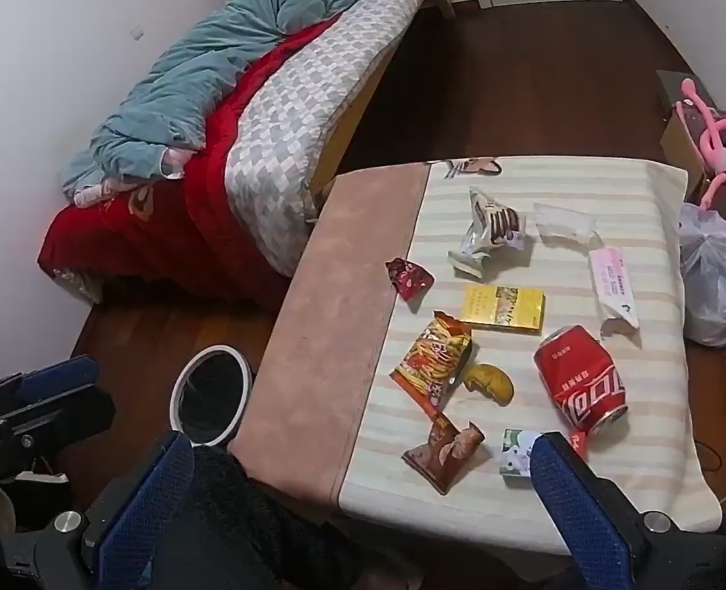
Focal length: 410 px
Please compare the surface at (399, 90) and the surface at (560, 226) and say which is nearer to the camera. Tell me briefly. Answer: the surface at (560, 226)
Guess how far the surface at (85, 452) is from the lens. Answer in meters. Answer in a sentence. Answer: That's 1.32 meters.
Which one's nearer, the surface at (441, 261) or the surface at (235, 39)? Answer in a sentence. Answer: It looks like the surface at (441, 261) is nearer.
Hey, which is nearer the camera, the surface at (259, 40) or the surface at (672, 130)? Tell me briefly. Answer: Going with the surface at (672, 130).
